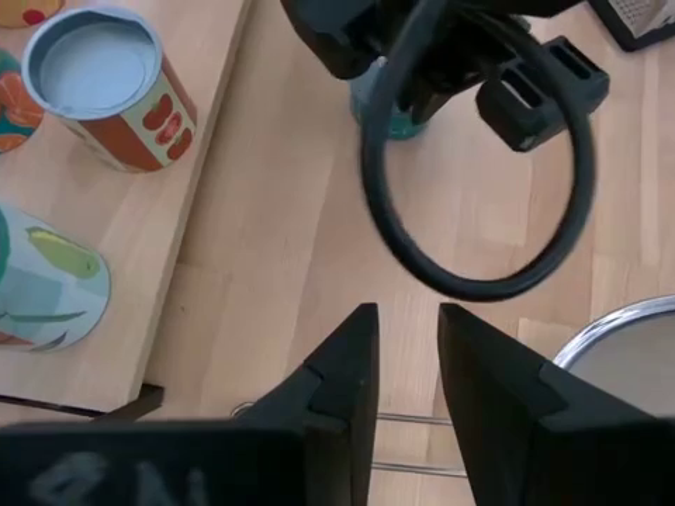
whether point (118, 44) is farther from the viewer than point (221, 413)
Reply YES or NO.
NO
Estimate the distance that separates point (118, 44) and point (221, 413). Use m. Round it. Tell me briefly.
About 0.21 meters, straight-line.
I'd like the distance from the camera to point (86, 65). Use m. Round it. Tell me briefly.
Depth: 0.23 meters.
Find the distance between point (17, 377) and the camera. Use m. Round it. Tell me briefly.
Around 0.24 meters.
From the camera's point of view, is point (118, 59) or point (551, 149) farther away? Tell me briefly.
Point (551, 149).
